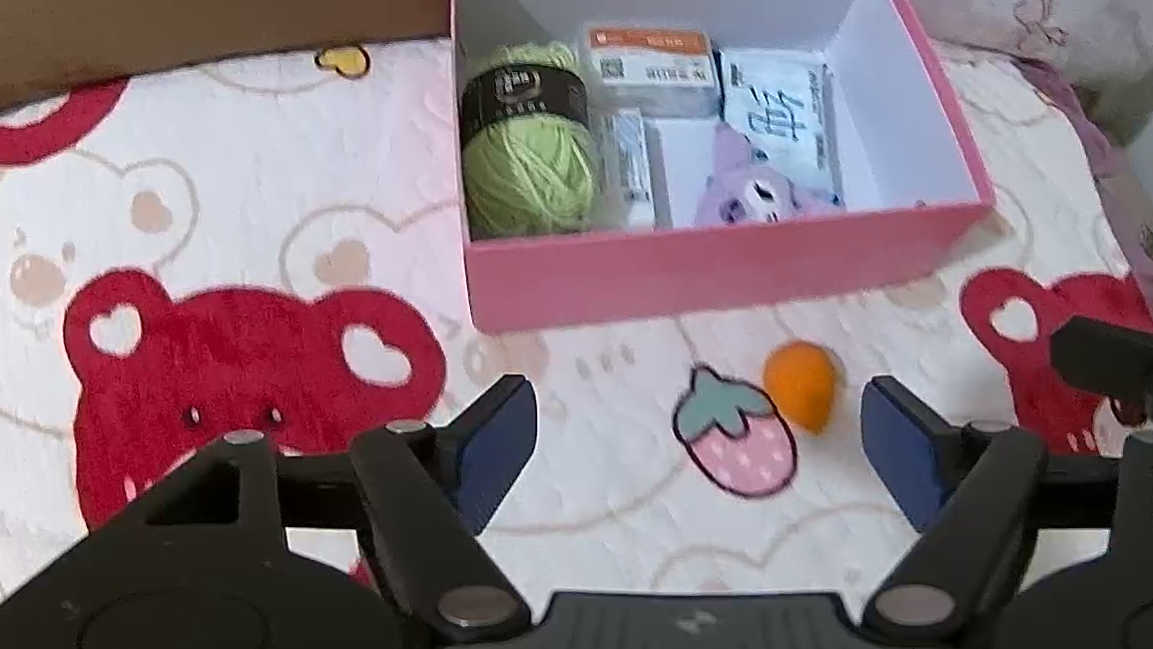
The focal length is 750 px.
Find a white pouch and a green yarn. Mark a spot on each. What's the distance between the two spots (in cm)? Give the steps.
White pouch: pixel (779, 115), depth ~ 51.0 cm
Green yarn: pixel (528, 160), depth ~ 39.0 cm
Offset in the image plane ~ 15.3 cm
Depth offset = 51.0 - 39.0 = 12.0 cm
Total distance = sqrt(offset in the image plane**2 + depth offset**2) = sqrt(15.3**2 + 12.0**2) = 19.4 cm
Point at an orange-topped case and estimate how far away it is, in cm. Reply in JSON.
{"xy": [650, 67], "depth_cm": 49.1}
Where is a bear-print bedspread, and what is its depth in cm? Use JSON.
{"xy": [216, 219], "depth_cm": 40.7}
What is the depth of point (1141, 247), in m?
0.581
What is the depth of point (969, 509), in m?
0.079
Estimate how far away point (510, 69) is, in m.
0.417
